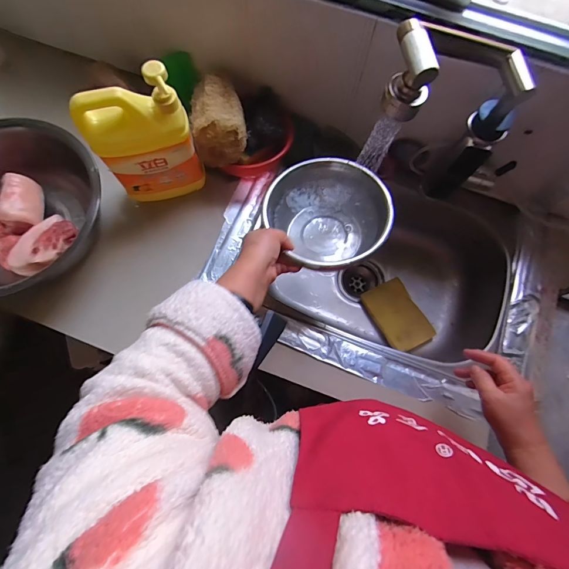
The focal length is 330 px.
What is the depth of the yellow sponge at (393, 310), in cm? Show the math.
Opposite edges: (376, 286), (419, 348)
Actual size ≈ 16.2 cm
Size in pixels = √((419 − 376)² + (348 − 286)²) = 75 px
Distance = focal length × actual size ÷ size in pixels = 330 × 16.2 ÷ 75 = 71.3 cm
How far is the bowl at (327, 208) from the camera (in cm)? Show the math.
Opposite edges: (261, 214), (395, 214)
Actual size ≈ 21.6 cm
Size in pixels = 395 − 261 = 134 px
Distance = focal length × actual size ÷ size in pixels = 330 × 21.6 ÷ 134 = 53.2 cm
